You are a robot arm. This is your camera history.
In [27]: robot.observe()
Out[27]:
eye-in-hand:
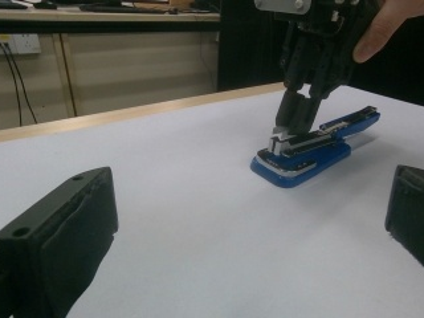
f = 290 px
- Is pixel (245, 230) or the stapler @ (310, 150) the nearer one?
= pixel (245, 230)
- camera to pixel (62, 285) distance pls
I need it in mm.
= 66
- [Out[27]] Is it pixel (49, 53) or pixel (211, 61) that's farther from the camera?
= pixel (211, 61)
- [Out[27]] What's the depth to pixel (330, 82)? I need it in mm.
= 252
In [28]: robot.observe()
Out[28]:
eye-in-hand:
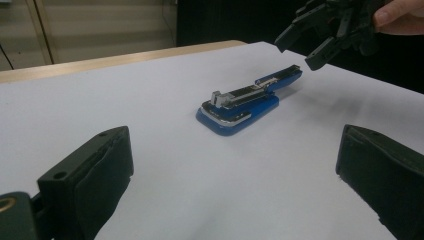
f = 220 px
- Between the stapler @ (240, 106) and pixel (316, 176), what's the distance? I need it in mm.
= 117
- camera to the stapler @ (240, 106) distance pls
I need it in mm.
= 277
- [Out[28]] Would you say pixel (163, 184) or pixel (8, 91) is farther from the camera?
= pixel (8, 91)
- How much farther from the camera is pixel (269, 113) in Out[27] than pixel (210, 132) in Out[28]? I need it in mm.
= 214
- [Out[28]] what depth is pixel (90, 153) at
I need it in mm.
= 68
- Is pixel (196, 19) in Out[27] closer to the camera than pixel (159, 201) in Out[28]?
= no
